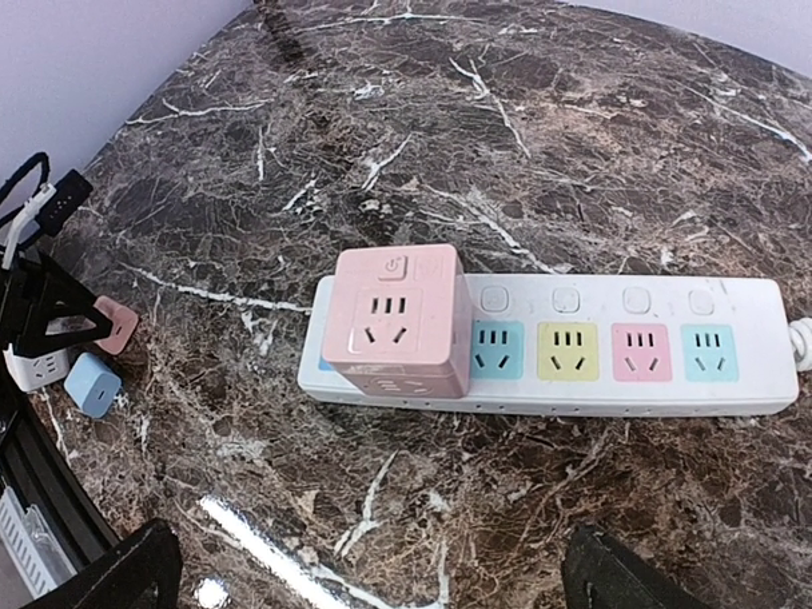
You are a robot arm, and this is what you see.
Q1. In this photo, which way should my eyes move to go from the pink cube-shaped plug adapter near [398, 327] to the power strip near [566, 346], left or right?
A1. Right

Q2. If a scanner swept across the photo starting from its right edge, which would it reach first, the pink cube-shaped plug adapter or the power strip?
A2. The power strip

